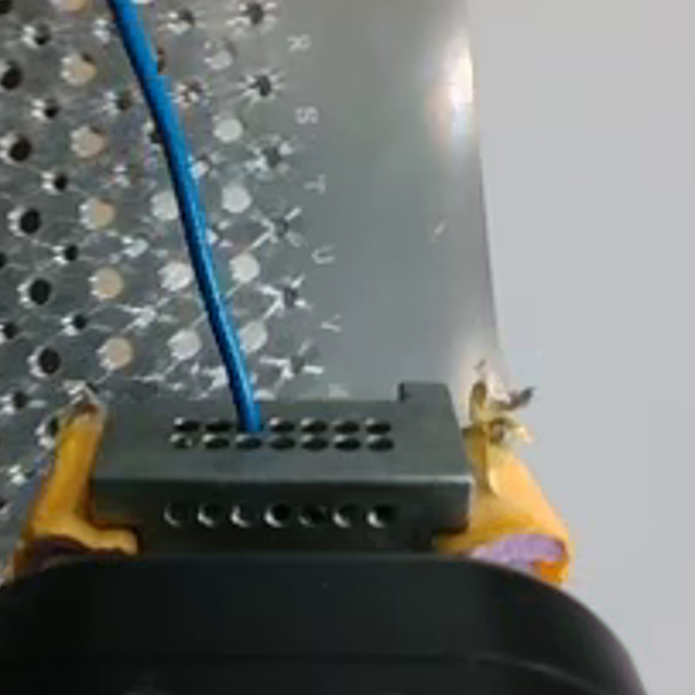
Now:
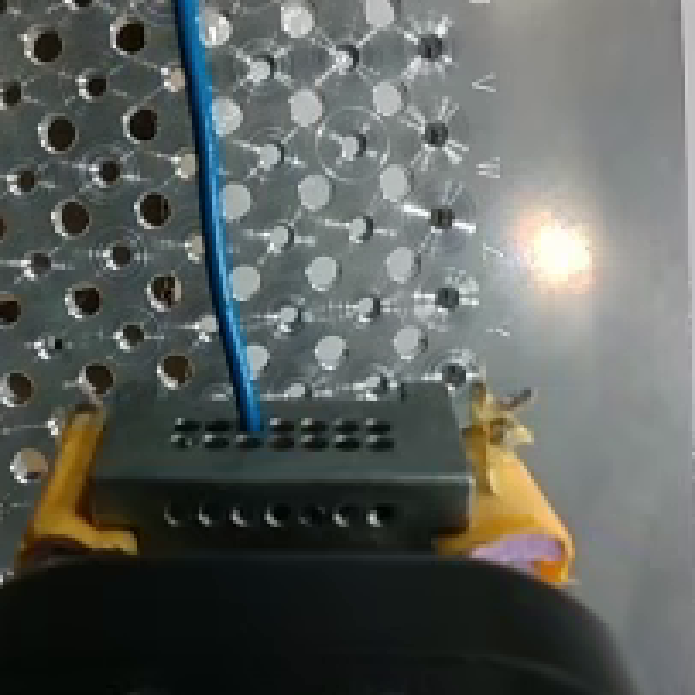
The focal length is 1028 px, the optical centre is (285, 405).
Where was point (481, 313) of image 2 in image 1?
hidden
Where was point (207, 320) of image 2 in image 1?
hidden
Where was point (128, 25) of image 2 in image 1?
[35, 284]
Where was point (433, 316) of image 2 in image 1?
hidden
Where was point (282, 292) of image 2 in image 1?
hidden
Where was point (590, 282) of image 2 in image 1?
hidden
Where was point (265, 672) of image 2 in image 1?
on the gripper
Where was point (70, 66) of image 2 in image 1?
out of view
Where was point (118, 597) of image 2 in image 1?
on the gripper
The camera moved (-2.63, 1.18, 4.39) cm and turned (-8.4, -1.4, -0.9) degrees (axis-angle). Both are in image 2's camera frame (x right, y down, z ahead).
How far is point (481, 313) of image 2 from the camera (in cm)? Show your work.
Match in image 1: hidden, so can't triangulate
Depth ≈ 27.5 cm
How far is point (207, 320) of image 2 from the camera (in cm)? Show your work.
Match in image 1: hidden, so can't triangulate
Depth ≈ 26.5 cm
